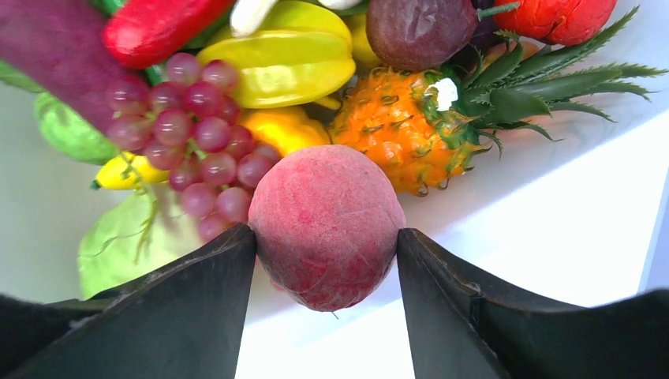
Q1. Need depth of the point at x=340, y=103 from the camera. [inches]
A1. About 9.7 inches.

Q2. Need depth of the point at x=354, y=295 from the camera. [inches]
A2. About 5.2 inches.

Q3. Find out if the point at x=503, y=163 is farther than 16 inches from the camera
Answer yes or no.
A3. No.

